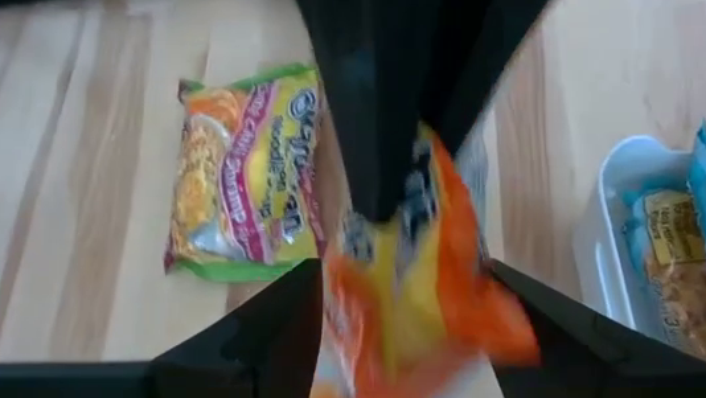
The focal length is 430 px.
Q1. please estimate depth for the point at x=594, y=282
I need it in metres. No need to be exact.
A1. 0.21

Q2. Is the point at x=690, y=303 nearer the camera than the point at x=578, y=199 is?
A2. Yes

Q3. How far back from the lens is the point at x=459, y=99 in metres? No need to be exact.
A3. 0.09

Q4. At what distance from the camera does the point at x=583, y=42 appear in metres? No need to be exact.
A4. 0.28

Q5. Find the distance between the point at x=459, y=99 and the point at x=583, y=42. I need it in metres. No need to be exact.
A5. 0.24

